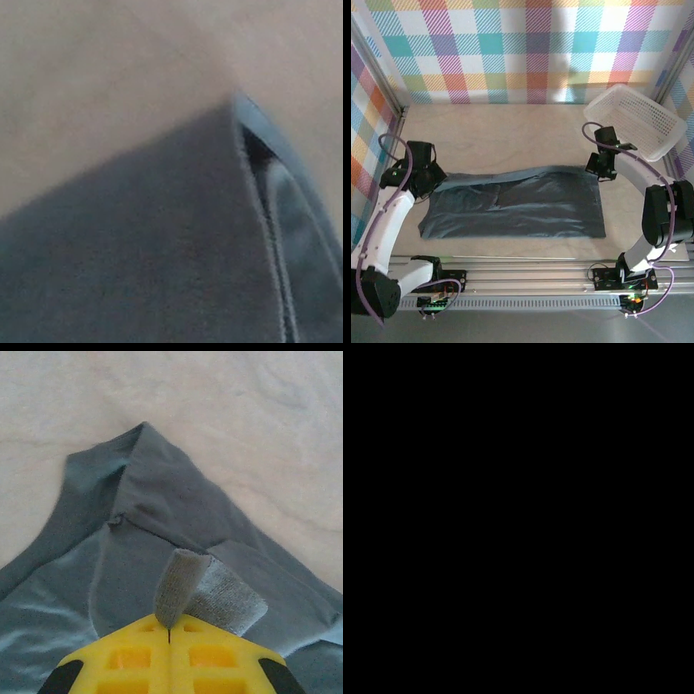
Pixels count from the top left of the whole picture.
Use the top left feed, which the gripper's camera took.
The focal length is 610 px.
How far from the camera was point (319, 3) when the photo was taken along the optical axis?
150 mm

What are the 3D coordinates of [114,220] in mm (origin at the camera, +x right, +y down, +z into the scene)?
(-15, 13, 162)

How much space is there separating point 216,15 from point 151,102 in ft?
0.09

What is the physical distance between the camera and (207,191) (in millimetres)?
152

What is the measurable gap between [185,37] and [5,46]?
5.0cm

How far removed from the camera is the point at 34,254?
0.554ft

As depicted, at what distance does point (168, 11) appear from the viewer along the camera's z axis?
160mm

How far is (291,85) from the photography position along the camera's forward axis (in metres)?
0.15

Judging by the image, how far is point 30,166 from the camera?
0.17m

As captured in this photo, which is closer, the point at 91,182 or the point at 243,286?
the point at 243,286

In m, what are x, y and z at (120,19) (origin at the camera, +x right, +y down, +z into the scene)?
(-0.013, -0.040, 0.164)

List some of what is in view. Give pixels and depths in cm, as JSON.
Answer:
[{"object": "cloth", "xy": [74, 306], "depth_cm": 16.0}]

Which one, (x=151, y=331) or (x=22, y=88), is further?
(x=22, y=88)

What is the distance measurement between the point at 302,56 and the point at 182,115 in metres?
0.04

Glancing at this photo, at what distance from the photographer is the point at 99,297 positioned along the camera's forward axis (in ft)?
0.52

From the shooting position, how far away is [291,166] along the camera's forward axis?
0.15 meters

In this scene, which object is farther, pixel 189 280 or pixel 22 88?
pixel 22 88

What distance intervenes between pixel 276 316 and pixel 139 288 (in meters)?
0.04
